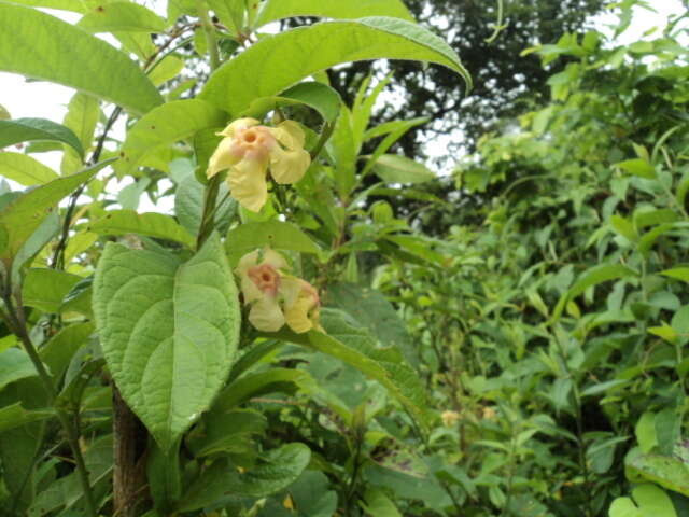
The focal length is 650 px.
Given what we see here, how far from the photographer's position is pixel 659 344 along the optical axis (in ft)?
3.90

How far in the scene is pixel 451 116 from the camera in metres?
8.06

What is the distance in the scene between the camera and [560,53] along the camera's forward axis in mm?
1745

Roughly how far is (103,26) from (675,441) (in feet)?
3.16

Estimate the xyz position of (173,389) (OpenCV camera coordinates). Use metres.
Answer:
(-0.08, 0.06, 0.29)

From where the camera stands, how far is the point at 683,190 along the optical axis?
1239mm

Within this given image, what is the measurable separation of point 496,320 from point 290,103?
1.38 m

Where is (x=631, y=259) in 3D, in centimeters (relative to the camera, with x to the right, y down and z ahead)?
(61, 0, 138)

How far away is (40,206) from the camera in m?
0.39

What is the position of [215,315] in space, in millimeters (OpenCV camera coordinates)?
(-64, 28, 322)

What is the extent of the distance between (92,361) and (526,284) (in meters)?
1.66

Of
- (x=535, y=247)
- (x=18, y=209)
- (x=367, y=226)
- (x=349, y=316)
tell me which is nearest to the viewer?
(x=18, y=209)

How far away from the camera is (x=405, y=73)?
24.6ft

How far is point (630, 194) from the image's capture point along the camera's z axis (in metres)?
1.78

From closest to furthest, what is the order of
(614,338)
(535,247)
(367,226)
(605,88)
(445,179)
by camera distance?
(367,226)
(614,338)
(605,88)
(535,247)
(445,179)

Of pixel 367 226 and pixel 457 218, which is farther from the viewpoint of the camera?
pixel 457 218

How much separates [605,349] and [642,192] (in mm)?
706

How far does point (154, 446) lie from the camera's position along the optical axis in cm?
44

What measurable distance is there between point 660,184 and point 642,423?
506 mm

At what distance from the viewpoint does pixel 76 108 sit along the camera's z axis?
1.94ft

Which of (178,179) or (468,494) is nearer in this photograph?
(178,179)

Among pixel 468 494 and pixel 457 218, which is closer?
pixel 468 494

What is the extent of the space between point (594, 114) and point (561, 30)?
6.58 m
